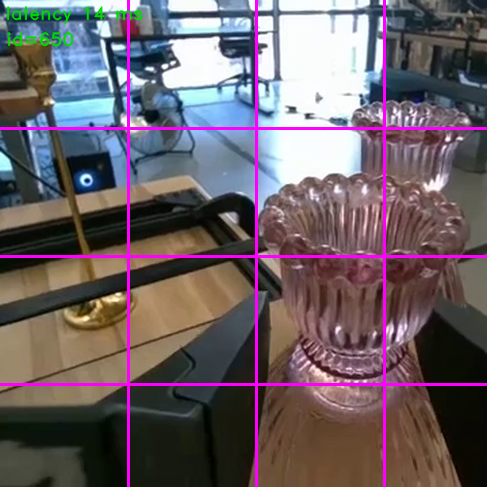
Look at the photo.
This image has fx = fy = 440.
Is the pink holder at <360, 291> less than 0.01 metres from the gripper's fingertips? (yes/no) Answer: No
